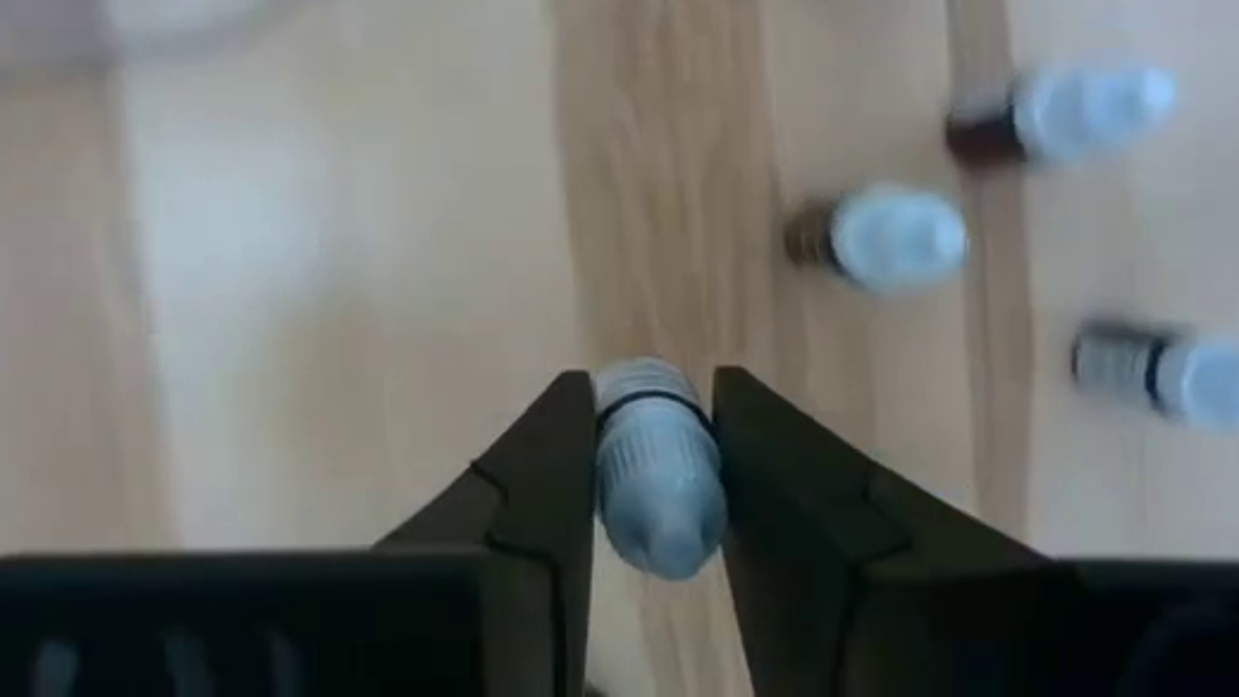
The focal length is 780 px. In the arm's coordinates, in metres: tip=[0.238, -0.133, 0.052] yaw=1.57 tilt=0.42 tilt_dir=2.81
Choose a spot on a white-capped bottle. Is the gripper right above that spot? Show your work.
White-capped bottle: pixel (1218, 385)
Going straight down, the gripper lands at: (662, 410)
Offset right in the picture ~ 0.120 m
Offset up in the picture ~ -0.002 m
Picture right, in the arm's axes = (cos(yaw), sin(yaw)) = (cos(1.57), sin(1.57)) = (0.001, 1.000)
Picture up, in the arm's axes = (-sin(yaw), cos(yaw)) = (-1.000, 0.001)
Move = offset right * picture right + offset up * picture up = 0.120 * (0.001, 1.000) + (-0.002) * (-1.000, 0.001) = (0.002, 0.120) m
Target = tip + move = (0.238, -0.133) + (0.002, 0.120) = (0.240, -0.013) m
Distance to move = sqrt(0.002**2 + 0.120**2) = 0.120 m
Lined up (within 0.02 m)? 0.120 >= 0.02, so no
